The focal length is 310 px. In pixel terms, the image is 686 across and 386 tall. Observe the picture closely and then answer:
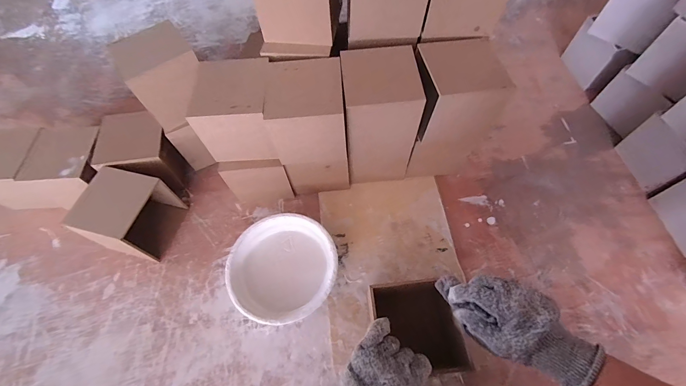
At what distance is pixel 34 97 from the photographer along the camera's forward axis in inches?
30.03

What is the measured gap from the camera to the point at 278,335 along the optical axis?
48.8 cm

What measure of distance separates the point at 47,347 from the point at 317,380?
43.6cm

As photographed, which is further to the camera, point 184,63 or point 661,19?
point 661,19

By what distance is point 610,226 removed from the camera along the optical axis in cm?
54.9

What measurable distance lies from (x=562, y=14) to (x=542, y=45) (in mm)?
159

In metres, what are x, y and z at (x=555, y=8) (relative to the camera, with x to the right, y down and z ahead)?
(0.597, -0.517, 0.867)

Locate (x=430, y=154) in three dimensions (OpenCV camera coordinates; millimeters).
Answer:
(154, -68, 539)

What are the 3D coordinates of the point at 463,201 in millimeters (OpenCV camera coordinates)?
(230, 15, 588)

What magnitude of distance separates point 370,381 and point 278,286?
0.223 meters

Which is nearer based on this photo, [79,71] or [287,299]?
[287,299]

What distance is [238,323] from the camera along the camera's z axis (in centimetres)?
49.7

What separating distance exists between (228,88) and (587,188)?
2.172 feet

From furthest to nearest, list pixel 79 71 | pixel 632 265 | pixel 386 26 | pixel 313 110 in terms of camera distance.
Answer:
pixel 79 71 > pixel 632 265 > pixel 386 26 > pixel 313 110

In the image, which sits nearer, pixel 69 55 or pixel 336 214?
pixel 336 214

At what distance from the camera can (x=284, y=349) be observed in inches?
18.85

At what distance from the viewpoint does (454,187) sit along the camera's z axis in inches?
23.75

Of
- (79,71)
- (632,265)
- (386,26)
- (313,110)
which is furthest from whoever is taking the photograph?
(79,71)

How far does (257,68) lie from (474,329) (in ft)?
1.512

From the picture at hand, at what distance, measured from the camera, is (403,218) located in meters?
0.573

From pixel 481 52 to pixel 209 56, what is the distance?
0.674 meters

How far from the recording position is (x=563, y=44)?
774 millimetres

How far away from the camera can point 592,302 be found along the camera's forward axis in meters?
0.494
